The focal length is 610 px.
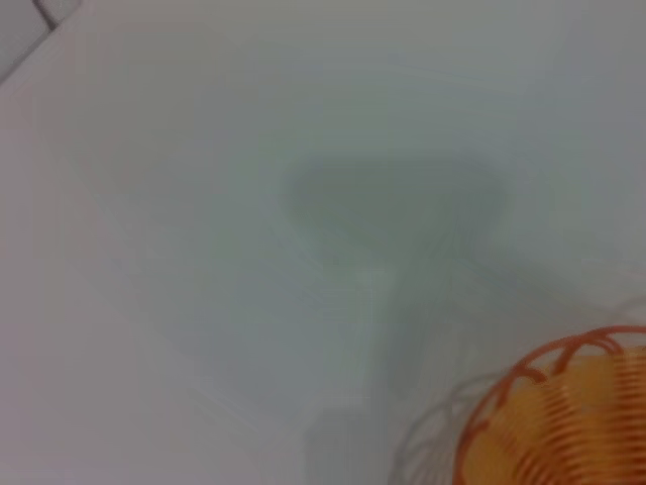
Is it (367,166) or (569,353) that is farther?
(367,166)

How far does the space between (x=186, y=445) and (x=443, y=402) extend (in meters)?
0.116

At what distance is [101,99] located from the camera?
0.361 m

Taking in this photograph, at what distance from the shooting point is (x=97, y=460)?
0.912 ft

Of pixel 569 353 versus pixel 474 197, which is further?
pixel 474 197

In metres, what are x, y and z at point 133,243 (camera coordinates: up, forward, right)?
(0.001, 0.321, -0.095)

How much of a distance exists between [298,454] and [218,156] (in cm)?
16.2

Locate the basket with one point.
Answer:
(564, 425)

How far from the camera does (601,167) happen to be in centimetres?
31.0

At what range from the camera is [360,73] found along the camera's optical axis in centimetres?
34.9

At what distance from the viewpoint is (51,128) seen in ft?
1.168

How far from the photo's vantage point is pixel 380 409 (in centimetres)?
27.4

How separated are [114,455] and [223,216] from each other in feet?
0.409

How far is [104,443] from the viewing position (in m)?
0.281

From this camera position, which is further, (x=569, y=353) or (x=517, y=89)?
(x=517, y=89)

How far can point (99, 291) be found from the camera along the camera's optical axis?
1.023ft

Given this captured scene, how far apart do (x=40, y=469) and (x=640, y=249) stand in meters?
0.293

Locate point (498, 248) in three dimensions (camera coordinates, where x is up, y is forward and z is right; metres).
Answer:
(-0.001, 0.299, 0.088)
